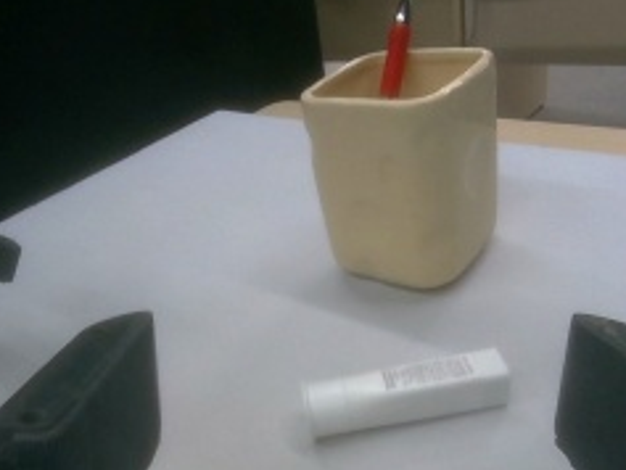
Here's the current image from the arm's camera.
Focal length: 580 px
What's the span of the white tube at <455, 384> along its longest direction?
~8.7 cm

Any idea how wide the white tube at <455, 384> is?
~2.5 cm

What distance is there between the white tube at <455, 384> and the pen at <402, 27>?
~19.8 cm

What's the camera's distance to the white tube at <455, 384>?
~24.4 cm

